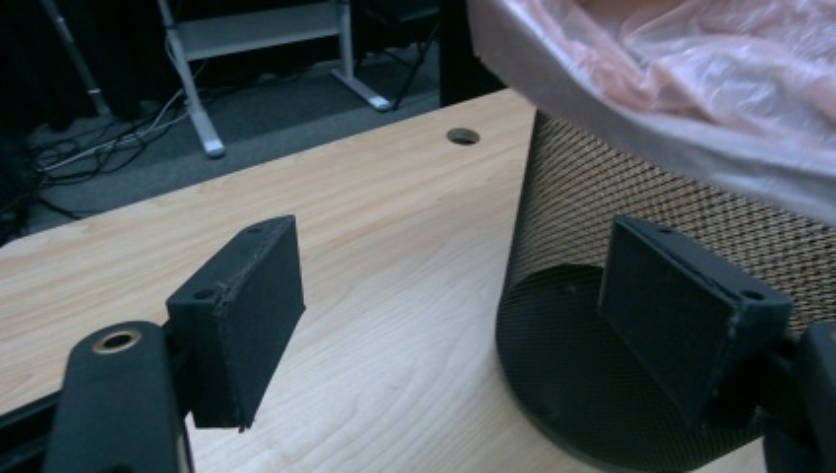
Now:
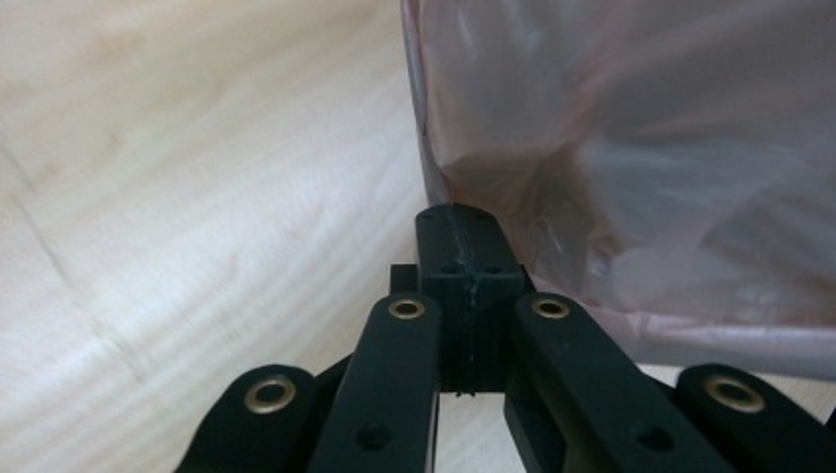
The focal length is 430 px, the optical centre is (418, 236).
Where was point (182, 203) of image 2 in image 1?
[324, 363]
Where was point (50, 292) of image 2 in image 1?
hidden
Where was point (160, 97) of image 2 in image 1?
[313, 295]
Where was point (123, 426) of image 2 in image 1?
out of view
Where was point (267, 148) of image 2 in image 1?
[377, 329]
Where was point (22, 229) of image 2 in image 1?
hidden
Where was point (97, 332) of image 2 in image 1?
[268, 445]
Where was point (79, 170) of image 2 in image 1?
hidden
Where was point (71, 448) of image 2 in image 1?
out of view
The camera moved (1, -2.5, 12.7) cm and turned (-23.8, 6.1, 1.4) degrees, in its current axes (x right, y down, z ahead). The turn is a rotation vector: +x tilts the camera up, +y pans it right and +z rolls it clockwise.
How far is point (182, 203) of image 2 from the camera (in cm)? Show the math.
In image 1: (324, 363)
Lens distortion: small
Without the rotation = (324, 363) rotated by (23.8, -6.1, -1.4) degrees = (279, 184)
Parallax in x = 279 - 182 = 97 px
Pixels from centre = 279 - 418 = -139 px
Depth = (focal length * move right - pixels from centre * move ahead) / parallax = (430 * 1 - (-139) * 12.7) / 97 = (430 - (-1765.3)) / 97 = 2195.3 / 97 = 22.6 cm
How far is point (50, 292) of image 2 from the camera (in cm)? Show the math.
In image 1: hidden, so can't triangulate
Depth ≈ 19.8 cm
